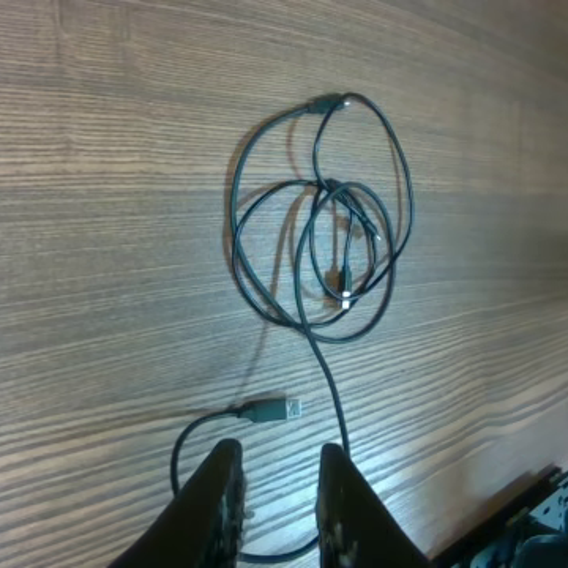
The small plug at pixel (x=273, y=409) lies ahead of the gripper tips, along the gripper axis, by 20.6 centimeters.
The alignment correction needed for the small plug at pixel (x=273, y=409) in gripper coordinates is 0.9 centimeters to the left and 15.7 centimeters down.
